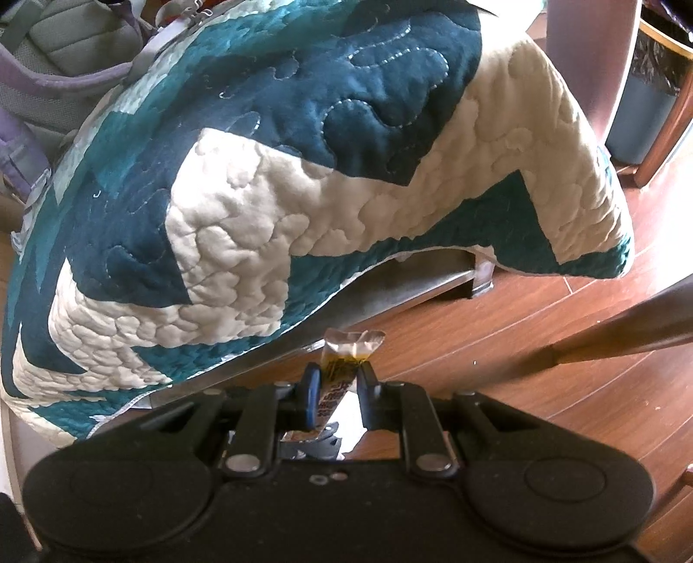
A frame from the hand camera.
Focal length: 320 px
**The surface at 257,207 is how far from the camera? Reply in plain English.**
The z-distance from the camera to the surface at 257,207 is 136 millimetres.

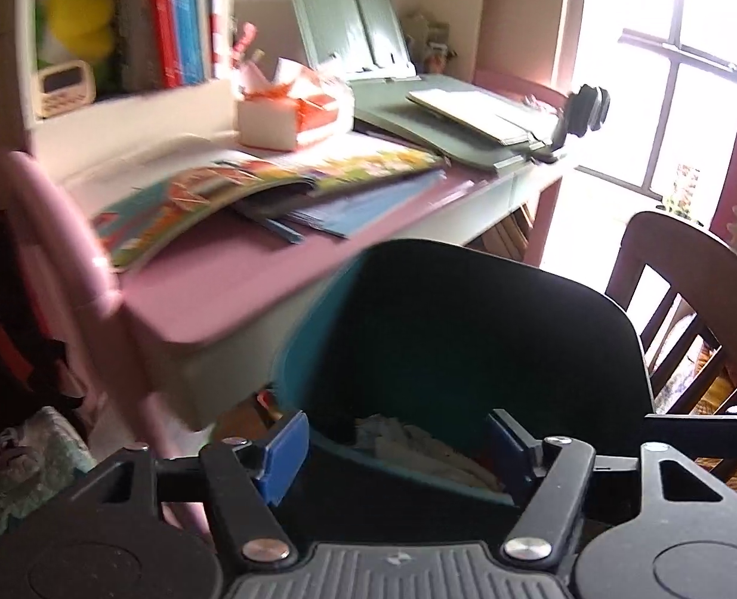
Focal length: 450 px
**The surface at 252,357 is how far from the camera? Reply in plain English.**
The z-distance from the camera to the surface at 252,357 is 311 millimetres.

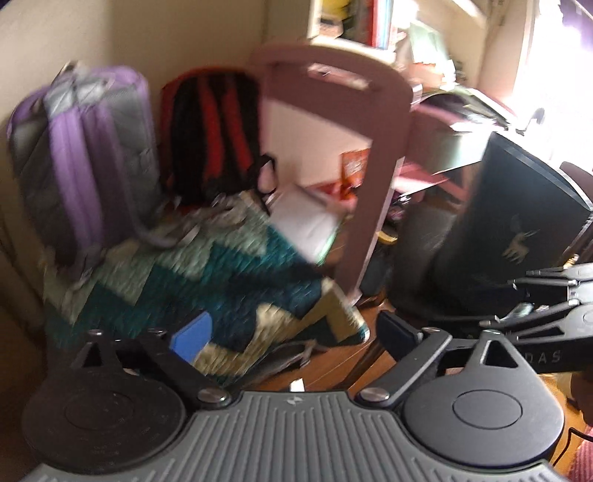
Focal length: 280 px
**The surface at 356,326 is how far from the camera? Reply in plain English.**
The z-distance from the camera to the surface at 356,326 is 639 millimetres.

